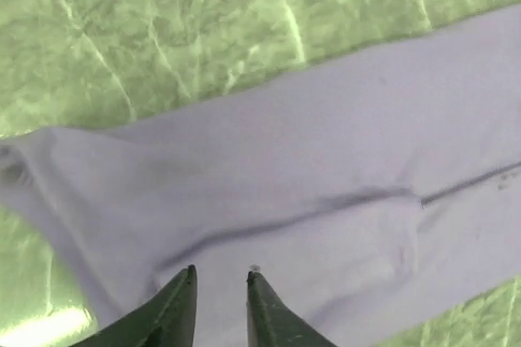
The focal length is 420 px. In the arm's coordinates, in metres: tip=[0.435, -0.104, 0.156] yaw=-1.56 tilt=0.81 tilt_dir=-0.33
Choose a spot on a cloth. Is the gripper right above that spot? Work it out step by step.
Cloth: at (391, 178)
Where the gripper would land: (162, 230)
Offset right in the picture: about 0.179 m
Offset up in the picture: about 0.035 m
Picture right, in the arm's axes = (cos(yaw), sin(yaw)) = (cos(-1.56), sin(-1.56)) = (0.011, -1.000)
Picture up, in the arm's axes = (-sin(yaw), cos(yaw)) = (1.000, 0.011)
Move = offset right * picture right + offset up * picture up = 0.179 * (0.011, -1.000) + 0.035 * (1.000, 0.011) = (0.037, -0.179) m
Goal = tip + move = (0.435, -0.104) + (0.037, -0.179) = (0.472, -0.283) m
Length of the move = sqrt(0.037^2 + (-0.179)^2) = 0.183 m
Lined up (within 0.02 m)? 0.183 >= 0.02, so no
